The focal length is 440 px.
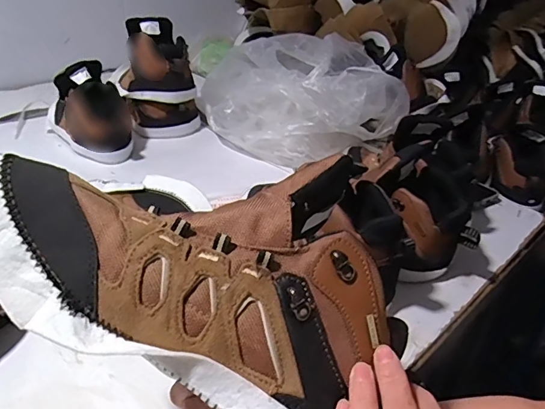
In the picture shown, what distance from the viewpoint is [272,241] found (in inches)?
10.00

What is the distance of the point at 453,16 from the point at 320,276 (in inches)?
50.27

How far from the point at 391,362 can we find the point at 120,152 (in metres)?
0.760

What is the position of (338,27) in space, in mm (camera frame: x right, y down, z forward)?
(181, -482, 1213)

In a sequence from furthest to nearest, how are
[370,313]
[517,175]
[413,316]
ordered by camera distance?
[517,175], [413,316], [370,313]

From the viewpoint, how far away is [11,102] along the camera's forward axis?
3.455 ft

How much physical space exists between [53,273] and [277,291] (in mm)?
120

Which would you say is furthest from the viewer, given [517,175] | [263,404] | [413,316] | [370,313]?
[517,175]

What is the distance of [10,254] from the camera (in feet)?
0.776

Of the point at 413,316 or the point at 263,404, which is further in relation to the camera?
the point at 413,316

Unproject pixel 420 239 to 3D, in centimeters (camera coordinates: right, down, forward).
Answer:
(19.0, 4.4, 57.2)

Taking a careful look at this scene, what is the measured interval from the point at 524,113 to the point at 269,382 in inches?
45.81

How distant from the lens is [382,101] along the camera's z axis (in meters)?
0.806

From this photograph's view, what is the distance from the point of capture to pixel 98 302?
0.770 ft

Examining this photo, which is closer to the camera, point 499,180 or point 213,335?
point 213,335

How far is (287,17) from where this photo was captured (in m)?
1.184

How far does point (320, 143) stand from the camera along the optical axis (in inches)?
33.30

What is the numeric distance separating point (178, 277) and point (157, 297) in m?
0.015

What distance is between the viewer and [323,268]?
25.5cm

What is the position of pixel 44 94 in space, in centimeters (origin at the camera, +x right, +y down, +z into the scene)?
(-55.0, -26.5, 107.5)

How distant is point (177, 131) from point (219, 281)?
0.815m

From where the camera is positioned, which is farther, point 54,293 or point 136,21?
point 136,21

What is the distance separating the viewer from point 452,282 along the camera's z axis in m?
0.615
